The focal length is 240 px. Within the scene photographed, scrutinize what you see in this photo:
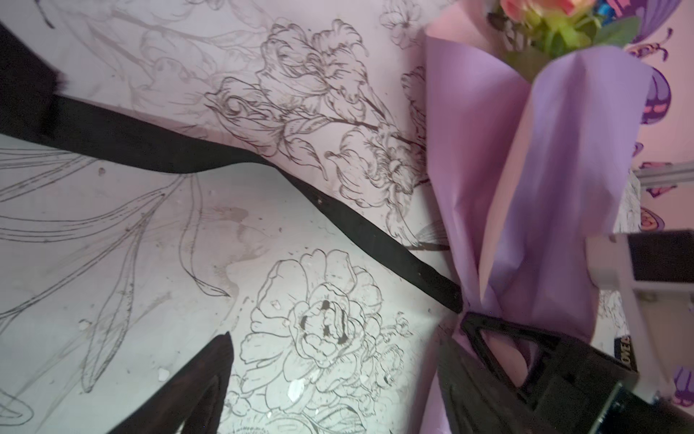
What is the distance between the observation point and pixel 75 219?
0.120 metres

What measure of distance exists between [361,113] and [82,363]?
224 mm

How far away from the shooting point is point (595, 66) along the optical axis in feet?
0.526

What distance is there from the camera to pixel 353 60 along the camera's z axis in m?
0.207

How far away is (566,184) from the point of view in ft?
0.579

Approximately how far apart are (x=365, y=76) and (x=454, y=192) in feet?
0.391

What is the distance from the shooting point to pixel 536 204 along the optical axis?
191 millimetres

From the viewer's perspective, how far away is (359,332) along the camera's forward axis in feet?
0.623

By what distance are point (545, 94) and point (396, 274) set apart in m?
0.163

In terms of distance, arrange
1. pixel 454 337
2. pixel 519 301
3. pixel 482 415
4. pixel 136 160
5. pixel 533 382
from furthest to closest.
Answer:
pixel 454 337, pixel 519 301, pixel 533 382, pixel 136 160, pixel 482 415

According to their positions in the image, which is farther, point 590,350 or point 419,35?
point 419,35

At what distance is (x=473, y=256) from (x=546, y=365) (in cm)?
7.7

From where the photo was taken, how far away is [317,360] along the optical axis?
0.172m

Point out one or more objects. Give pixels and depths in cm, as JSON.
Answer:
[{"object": "black ribbon", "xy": [356, 221], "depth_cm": 19.7}]

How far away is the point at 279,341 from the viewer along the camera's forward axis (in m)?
0.161

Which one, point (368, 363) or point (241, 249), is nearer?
point (241, 249)

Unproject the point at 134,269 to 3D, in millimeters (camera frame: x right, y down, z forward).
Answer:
(-105, 28, 129)

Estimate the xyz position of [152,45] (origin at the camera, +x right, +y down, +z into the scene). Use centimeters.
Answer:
(-10.4, -9.0, 14.0)
